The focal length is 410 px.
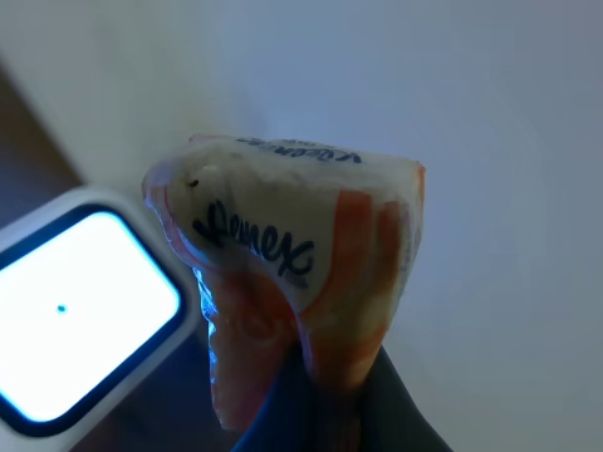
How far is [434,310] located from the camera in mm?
220

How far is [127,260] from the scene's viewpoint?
19.9 cm

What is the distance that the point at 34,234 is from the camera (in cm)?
17.9

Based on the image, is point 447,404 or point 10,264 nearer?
point 10,264

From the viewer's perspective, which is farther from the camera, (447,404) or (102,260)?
(447,404)

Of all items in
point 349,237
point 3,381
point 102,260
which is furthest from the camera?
point 102,260

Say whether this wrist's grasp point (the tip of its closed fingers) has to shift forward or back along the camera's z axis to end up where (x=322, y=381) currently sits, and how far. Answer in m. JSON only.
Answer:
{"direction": "back", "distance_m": 0.018}

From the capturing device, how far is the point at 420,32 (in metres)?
0.182

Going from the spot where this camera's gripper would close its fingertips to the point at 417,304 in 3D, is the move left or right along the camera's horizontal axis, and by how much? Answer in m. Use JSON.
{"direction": "right", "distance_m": 0.059}

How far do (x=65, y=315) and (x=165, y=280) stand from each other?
1.75 inches

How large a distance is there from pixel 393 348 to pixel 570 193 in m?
0.125

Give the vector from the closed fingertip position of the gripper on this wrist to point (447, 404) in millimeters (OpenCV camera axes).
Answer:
(81, 71, 140)

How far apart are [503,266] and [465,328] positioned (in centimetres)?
4.1

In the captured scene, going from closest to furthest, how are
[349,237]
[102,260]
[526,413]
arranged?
[349,237] < [102,260] < [526,413]

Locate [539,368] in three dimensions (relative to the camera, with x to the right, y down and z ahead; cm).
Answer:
(12.6, 7.5, 20.7)

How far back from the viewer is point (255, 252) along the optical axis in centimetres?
7.8

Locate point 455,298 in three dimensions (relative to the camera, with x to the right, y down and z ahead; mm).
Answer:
(82, 39, 213)

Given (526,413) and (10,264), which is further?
(526,413)

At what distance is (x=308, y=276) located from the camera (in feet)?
0.240

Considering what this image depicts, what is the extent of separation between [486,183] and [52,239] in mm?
198

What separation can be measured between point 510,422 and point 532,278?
90 millimetres

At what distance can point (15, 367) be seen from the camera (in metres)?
0.168

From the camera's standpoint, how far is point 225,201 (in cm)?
8.0

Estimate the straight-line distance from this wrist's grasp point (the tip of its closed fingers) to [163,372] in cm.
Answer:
13.7

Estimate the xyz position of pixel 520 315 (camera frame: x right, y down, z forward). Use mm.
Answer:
(113, 46, 202)

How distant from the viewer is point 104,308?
0.190 metres

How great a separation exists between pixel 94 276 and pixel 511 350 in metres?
0.210
